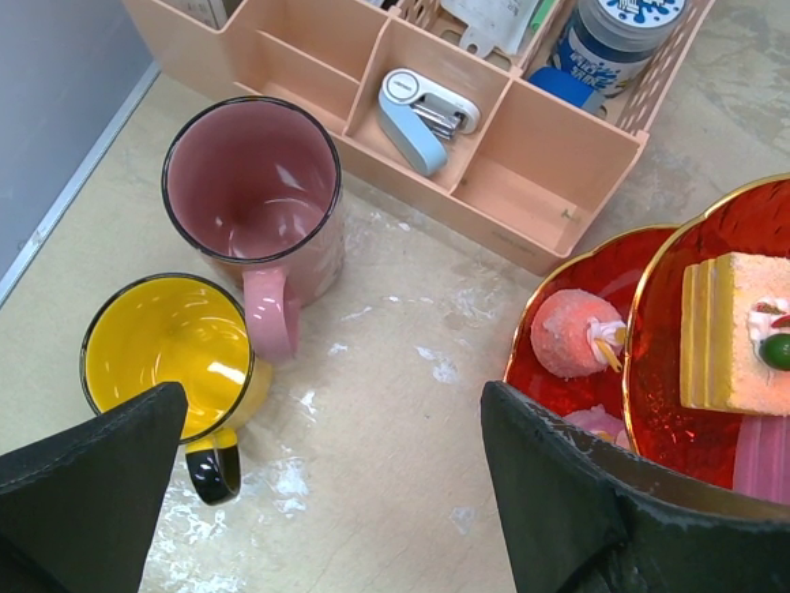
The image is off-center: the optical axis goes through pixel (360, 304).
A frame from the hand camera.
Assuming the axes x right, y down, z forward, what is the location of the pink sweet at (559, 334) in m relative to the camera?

(0.115, 0.017, 0.307)

